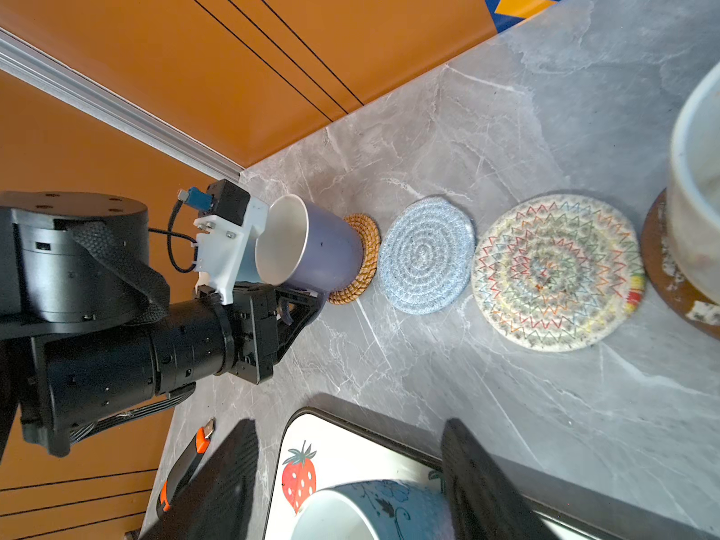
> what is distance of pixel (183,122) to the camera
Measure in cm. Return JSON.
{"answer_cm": 60.0}
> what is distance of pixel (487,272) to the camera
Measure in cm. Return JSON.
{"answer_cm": 24.4}
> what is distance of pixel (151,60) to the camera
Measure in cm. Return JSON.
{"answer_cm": 45.8}
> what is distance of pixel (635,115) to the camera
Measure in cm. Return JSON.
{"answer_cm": 21.1}
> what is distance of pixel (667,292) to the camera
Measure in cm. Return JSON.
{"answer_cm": 17.1}
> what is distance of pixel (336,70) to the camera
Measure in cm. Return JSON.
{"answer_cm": 42.0}
